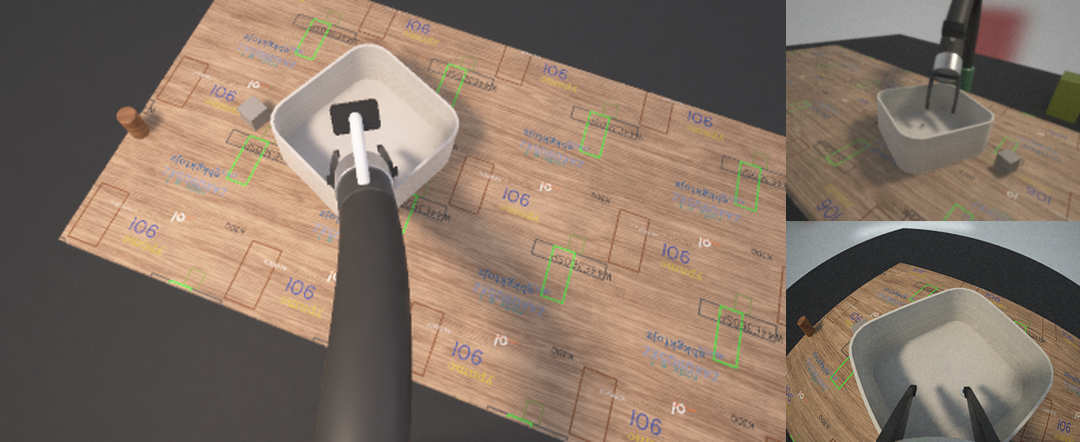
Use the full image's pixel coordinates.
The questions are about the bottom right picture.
| the cylinder fingertip range | 0.34 m |
